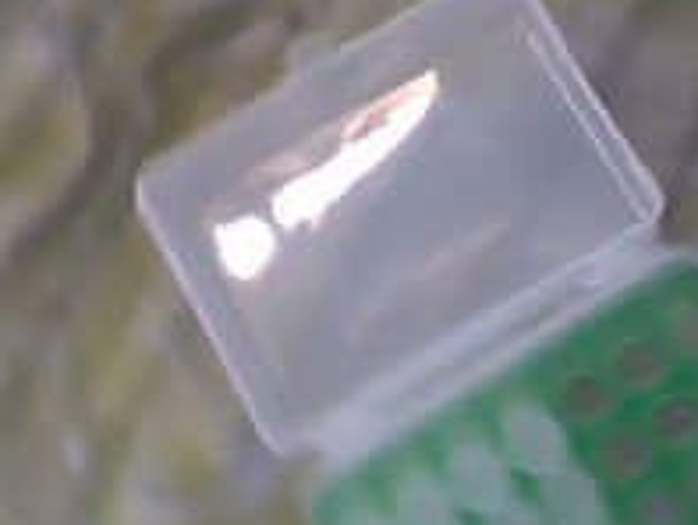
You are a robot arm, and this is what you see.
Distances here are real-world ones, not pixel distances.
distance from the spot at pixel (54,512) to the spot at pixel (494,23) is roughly 23.5 cm
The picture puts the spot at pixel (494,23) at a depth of 46.9 cm.
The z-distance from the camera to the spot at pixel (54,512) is 56.8 cm.
